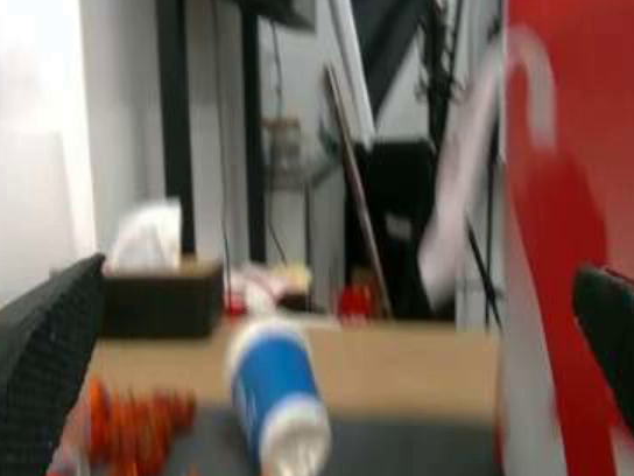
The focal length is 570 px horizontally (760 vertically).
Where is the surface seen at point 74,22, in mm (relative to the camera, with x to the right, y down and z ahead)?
(-354, -235, 804)

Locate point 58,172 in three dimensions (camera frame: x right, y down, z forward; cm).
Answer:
(-38.4, -7.3, 81.9)

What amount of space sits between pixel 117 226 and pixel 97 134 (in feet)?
0.39

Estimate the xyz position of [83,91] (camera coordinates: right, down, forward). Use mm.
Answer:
(-355, -166, 839)

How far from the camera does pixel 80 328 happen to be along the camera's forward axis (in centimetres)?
10.7

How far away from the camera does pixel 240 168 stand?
1.38m

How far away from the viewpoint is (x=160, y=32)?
0.90 meters

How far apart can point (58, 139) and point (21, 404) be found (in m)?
0.81

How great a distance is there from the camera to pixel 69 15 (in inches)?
31.22

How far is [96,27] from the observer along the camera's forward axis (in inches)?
34.29

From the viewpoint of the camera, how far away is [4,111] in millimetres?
817

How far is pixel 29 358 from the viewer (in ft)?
0.29

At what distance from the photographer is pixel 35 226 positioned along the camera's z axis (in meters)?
0.79

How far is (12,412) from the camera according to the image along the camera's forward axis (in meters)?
0.08
